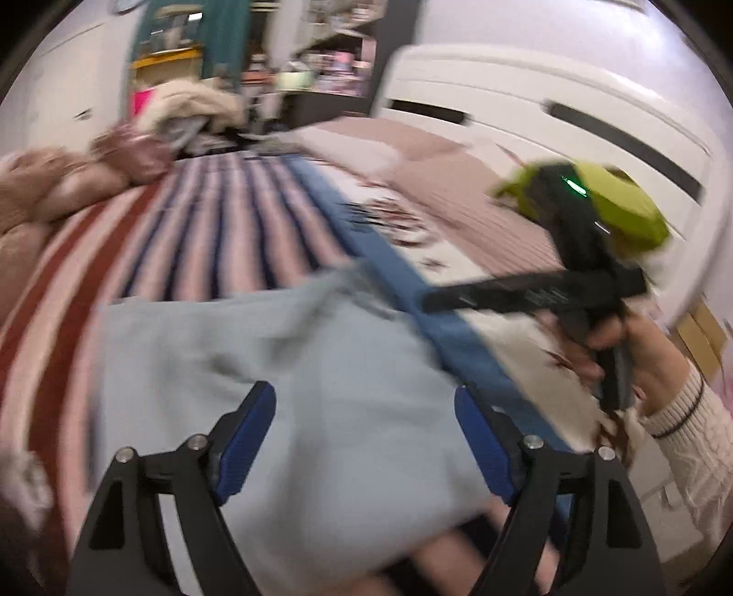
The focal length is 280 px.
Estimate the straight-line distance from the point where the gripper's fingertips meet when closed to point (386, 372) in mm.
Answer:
125

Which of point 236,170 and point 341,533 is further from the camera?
point 236,170

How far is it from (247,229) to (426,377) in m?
0.401

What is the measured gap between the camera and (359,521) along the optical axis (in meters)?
0.148

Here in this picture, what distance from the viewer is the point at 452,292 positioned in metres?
0.199

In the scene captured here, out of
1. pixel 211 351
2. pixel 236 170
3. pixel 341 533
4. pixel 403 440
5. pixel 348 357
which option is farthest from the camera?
pixel 236 170

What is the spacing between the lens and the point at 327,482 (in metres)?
0.168

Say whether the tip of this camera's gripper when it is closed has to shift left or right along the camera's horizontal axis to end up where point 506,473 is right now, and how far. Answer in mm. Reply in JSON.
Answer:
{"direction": "right", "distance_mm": 42}

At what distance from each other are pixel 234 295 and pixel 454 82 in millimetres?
1131

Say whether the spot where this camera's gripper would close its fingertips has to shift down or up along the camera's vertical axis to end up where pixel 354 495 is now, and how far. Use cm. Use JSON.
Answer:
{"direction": "down", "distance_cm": 9.2}

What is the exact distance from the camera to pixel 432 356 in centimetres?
29.7

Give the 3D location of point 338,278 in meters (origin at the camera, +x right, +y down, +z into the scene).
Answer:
(-0.033, -0.041, 0.356)

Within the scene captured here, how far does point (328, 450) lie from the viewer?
0.617 feet

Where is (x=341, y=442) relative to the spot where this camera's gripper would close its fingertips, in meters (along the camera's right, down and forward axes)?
(-0.017, 0.064, 0.065)

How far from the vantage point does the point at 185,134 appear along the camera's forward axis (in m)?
1.108

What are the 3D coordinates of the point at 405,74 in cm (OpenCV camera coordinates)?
(19.5, -114.3, 99.0)

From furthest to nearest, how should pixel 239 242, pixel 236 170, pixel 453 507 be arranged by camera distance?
pixel 236 170 > pixel 239 242 > pixel 453 507

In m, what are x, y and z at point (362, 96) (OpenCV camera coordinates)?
(-0.012, -1.120, 1.154)

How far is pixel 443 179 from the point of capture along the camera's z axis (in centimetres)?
60.0

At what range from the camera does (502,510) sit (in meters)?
0.167

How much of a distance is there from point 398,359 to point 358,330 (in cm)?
5.3

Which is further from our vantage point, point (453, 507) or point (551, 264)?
point (551, 264)

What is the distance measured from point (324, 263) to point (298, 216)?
7.13 inches

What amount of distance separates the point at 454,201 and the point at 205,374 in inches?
21.42

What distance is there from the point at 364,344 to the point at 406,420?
89mm

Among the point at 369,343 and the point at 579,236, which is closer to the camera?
the point at 579,236

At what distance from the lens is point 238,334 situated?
9.85 inches
